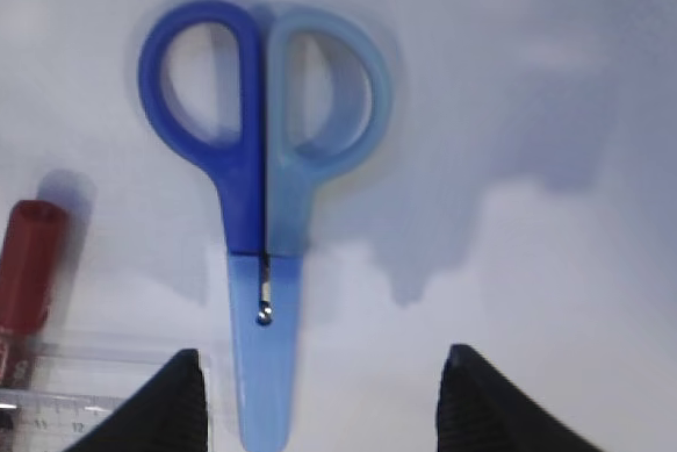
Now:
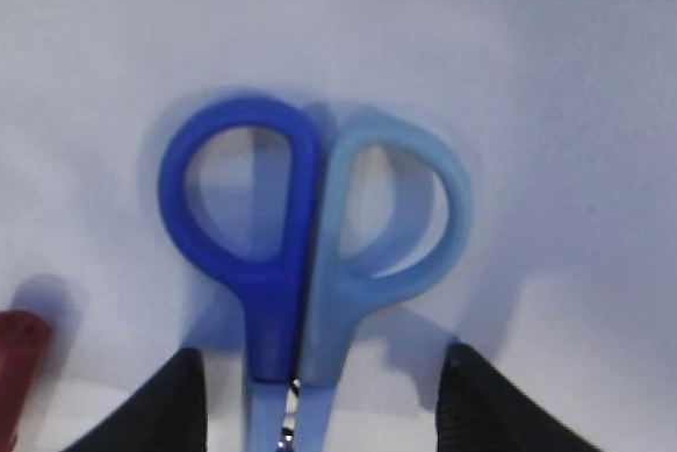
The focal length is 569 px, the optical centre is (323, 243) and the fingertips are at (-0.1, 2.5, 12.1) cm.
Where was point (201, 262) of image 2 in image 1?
[180, 151]
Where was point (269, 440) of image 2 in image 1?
[250, 310]
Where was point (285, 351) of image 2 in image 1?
[254, 226]
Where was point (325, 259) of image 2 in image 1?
[275, 141]
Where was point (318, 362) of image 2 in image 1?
[282, 236]
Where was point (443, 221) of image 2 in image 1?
[368, 101]
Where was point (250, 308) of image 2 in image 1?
[222, 190]
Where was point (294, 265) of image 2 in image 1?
[252, 148]
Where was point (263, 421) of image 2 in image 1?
[243, 291]
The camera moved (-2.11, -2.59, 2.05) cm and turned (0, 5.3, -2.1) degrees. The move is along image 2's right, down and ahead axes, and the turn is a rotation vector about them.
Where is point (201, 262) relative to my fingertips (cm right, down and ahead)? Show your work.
Same point in image 1: (180, 151)
Lens distortion: small
Corrected for the turn = (180, 151) rotated by (0, -5.3, 2.1) degrees = (126, 142)
Disparity in y = 142 - 262 = -120 px
Pixels from centre = 142 - 243 = -101 px
Depth = (focal length × move down - pixels from centre × move ahead) / disparity = (569 × (-2.59) - (-101) × 2.05) / (-120) = (-1473.71 - (-207.05)) / (-120) = -1266.66 / (-120) = 10.6 cm
Right of the camera = (x - centre x) × depth / focal length = (201 - 323) × 10.6 / 569 = -2.3 cm
Down from the camera = (y - centre y) × depth / focal length = (262 - 243) × 10.6 / 569 = 0.4 cm
From the fingertips = (right, down, depth) - fingertips = (-2.3, 0.4, 10.6) - (-0.1, 2.5, 12.1) = (-2.2, -2.1, -1.5) cm
Between the fingers? no
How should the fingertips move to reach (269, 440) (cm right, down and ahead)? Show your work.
Same point in image 1: (250, 310)
Lens distortion: small
Corrected for the turn = (250, 310) rotated by (0, -5.3, 2.1) degrees = (193, 307)
Disparity in y = 307 - 440 = -133 px
Pixels from centre = 307 - 243 = 64 px
Depth = (focal length × move down - pixels from centre × move ahead) / disparity = (569 × (-2.59) - 64 × 2.05) / (-133) = (-1473.71 - 131.2) / (-133) = -1604.91 / (-133) = 12.1 cm
Right of the camera = (x - centre x) × depth / focal length = (269 - 323) × 12.1 / 569 = -1.1 cm
Down from the camera = (y - centre y) × depth / focal length = (440 - 243) × 12.1 / 569 = 4.2 cm
From the fingertips = (right, down, depth) - fingertips = (-1.1, 4.2, 12.1) - (-0.1, 2.5, 12.1) = (-1.0, 1.7, 0.0) cm
Between the fingers? maybe
